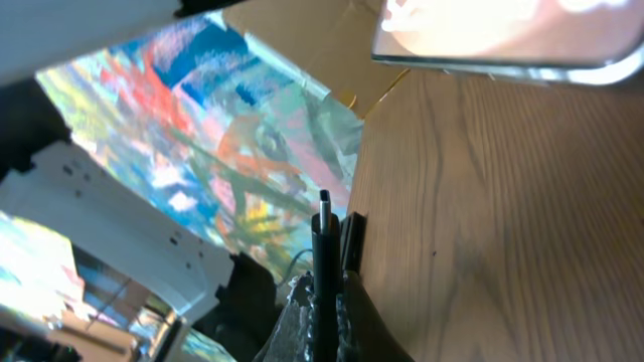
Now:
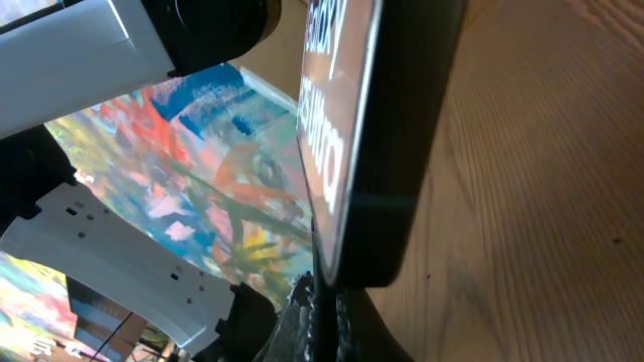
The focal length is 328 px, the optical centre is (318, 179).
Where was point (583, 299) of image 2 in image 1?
[602, 281]
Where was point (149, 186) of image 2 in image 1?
[151, 155]
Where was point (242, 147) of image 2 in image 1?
[245, 117]
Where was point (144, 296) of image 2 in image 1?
[140, 263]
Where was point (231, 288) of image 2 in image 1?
[231, 256]
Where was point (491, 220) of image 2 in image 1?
[504, 197]
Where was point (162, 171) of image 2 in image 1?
[164, 140]
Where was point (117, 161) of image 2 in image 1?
[119, 129]
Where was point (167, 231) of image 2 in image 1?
[170, 202]
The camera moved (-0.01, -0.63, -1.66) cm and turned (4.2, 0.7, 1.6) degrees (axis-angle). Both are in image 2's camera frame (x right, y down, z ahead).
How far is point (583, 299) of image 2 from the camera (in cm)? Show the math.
Same point in image 1: (602, 281)
Lens distortion: small
Without the rotation = (602, 281) rotated by (-4.2, -0.7, -1.6) degrees = (605, 299)
Disparity in x = 605 - 583 = 22 px
Pixels from centre = 605 - 318 = 287 px
Depth = (focal length × move right - pixels from centre × move ahead) / disparity = (328 × (-0.01) - 287 × (-1.66)) / 22 = (-3.28 - (-476.42)) / 22 = 473.14 / 22 = 21.5 cm
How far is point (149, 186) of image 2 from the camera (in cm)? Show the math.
Same point in image 1: (151, 155)
Lens distortion: small
Without the rotation = (151, 155) rotated by (-4.2, -0.7, -1.6) degrees = (146, 184)
Disparity in x = 146 - 149 = -3 px, too small to triangulate
Estimated depth ≈ 114.4 cm
